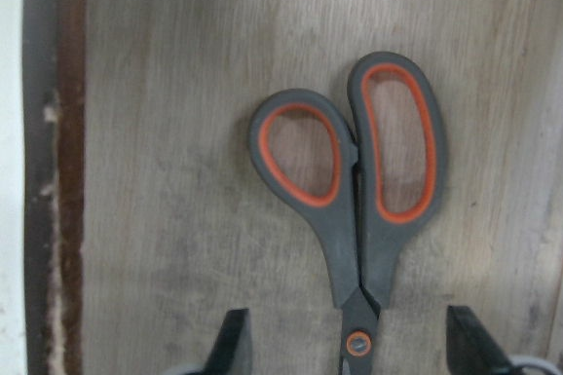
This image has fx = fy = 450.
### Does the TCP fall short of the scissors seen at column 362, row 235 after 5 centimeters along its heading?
No.

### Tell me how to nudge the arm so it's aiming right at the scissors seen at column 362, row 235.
0.8 centimeters to the right and 2.8 centimeters up should do it.

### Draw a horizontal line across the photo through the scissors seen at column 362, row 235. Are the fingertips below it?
Yes.

